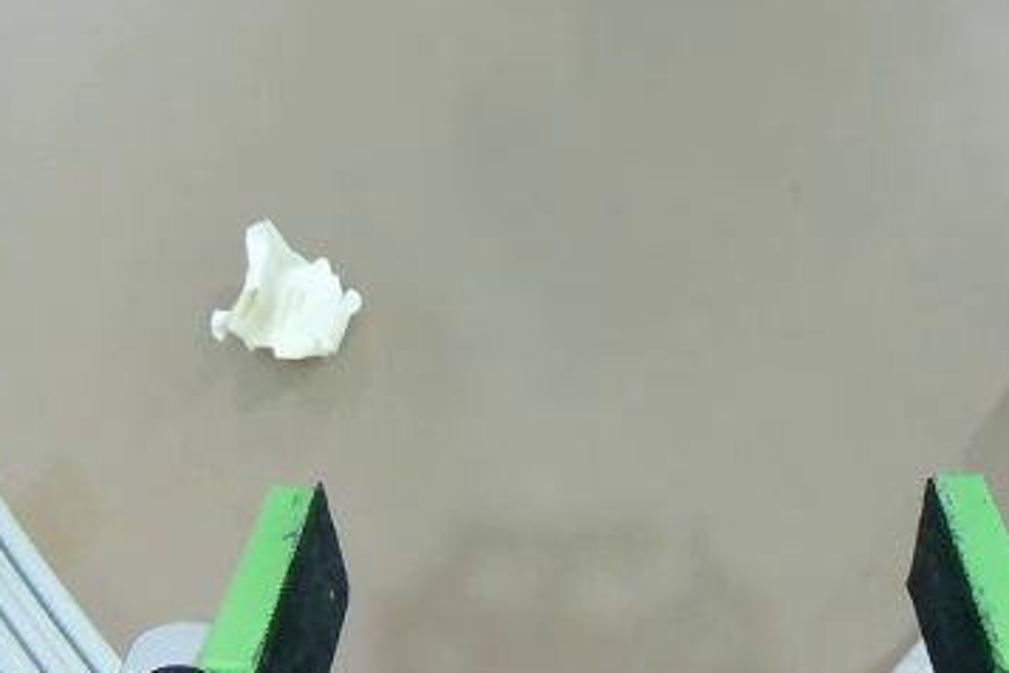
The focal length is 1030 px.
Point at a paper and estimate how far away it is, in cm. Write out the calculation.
Pixel: (295, 306)
Edges: (244, 281), (349, 324)
Size in pixels = √((349 − 244)² + (324 − 281)²) = 113 px
Physical size ≈ 5.2 cm
Distance from the camera = focal length × physical size / size in pixels = 1030 × 5.2 / 113 = 47.4 cm
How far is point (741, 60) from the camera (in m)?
0.52
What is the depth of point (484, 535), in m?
0.43
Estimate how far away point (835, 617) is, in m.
0.43
